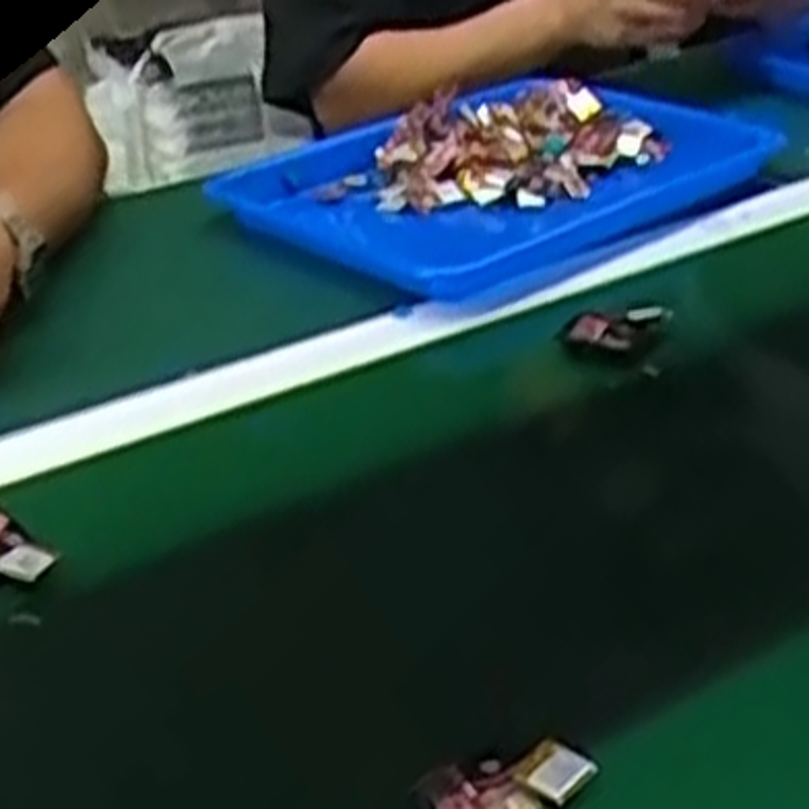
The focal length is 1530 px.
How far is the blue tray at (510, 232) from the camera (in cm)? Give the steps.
Opposite edges: (233, 218), (780, 131)
Actual size ≈ 37.3 cm
Size in pixels = √((780 − 233)² + (218 − 131)²) = 554 px
Distance = focal length × actual size / size in pixels = 1530 × 37.3 / 554 = 103.0 cm
